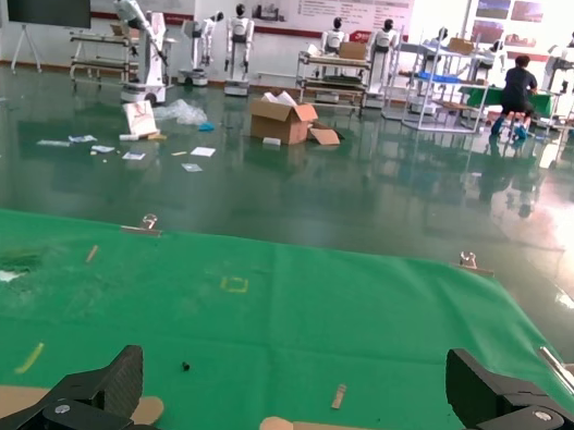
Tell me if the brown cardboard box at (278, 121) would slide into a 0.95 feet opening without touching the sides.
nope
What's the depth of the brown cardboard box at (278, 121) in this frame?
~13.9 feet
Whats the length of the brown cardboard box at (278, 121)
~1.9 feet
